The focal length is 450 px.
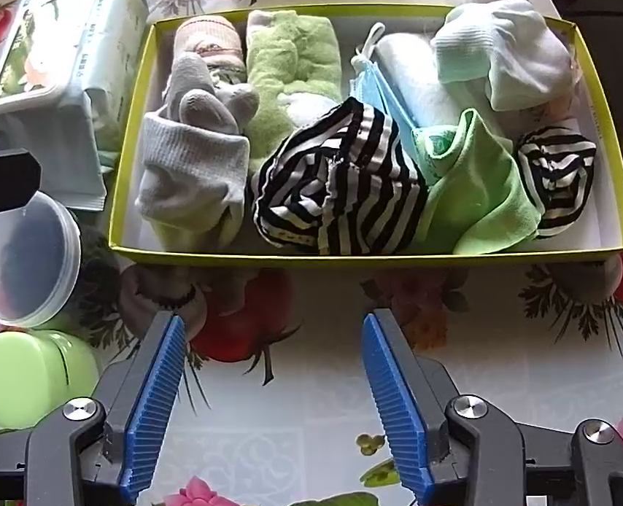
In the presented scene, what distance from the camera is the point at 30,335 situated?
18.2 centimetres

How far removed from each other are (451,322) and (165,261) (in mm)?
154

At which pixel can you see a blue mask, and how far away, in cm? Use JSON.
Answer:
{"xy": [381, 90], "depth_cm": 22.8}

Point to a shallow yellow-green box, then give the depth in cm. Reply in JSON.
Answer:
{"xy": [374, 256], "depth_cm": 22.2}

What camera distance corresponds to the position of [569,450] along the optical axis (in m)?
0.073

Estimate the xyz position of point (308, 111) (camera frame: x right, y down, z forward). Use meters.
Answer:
(-0.001, -0.073, 0.224)

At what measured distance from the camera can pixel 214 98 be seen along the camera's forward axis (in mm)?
195

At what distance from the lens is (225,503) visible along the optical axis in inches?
8.40

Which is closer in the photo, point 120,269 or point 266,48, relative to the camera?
point 266,48

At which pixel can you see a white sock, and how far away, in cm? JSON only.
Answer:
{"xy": [505, 60], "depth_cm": 19.4}

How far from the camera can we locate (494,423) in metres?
0.078

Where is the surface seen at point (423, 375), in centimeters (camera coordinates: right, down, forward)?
(2.5, 2.7, 9.5)

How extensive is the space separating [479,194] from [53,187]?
0.234 metres

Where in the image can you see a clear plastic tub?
[23,256]

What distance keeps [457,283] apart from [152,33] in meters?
0.237

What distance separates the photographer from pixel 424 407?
84 millimetres

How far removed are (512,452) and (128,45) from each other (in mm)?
290

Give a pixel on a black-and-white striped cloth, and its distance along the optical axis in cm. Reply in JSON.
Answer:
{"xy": [336, 184], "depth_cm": 19.6}

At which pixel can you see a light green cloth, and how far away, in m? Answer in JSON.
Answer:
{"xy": [474, 184], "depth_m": 0.204}

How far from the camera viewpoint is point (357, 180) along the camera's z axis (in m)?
0.195

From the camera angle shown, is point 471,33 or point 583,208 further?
point 583,208

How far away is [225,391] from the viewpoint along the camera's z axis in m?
0.228
